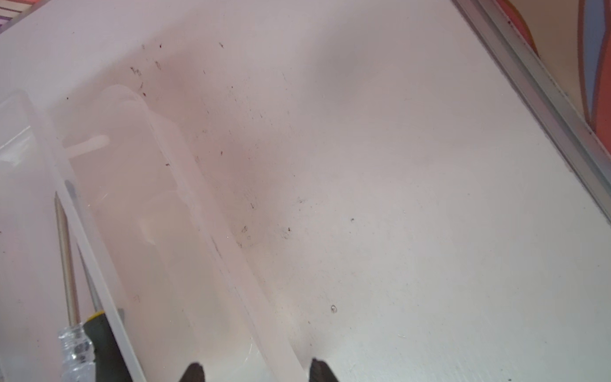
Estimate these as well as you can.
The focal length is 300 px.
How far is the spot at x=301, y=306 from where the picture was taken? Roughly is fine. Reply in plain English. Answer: Roughly 25 centimeters.
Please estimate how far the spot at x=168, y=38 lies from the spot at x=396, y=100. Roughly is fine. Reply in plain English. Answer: Roughly 25 centimeters in a straight line.
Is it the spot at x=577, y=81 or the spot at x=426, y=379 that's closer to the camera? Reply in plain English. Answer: The spot at x=426, y=379 is nearer the lens.
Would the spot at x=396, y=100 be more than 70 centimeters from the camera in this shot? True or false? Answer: False.
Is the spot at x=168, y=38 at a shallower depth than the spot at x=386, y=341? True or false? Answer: False.
